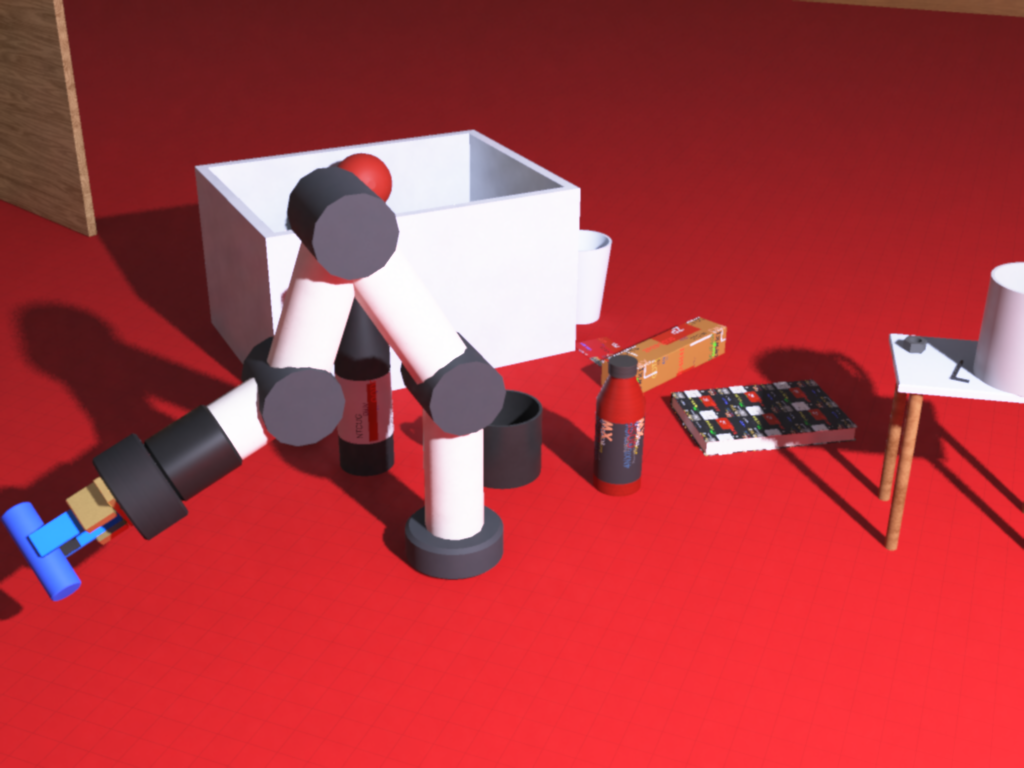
What's the straight distance from the box located at (674, 352) over to the bottle located at (619, 430)? -> 0.30 m.
Would you say the box located at (674, 352) or the bottle located at (619, 430) is farther from the camera? -> The box.
In this picture, how far from the camera is the book located at (761, 417)? -> 1.45 m.
What's the depth of the nut located at (914, 344) in this frame? -> 1.21 m.
please estimate depth for the spot at (625, 274) -> 1.89 m.
Give the depth of the spot at (1021, 583) relative to the camera. -> 1.19 m.
the depth at the spot at (509, 297)? -> 1.57 m.
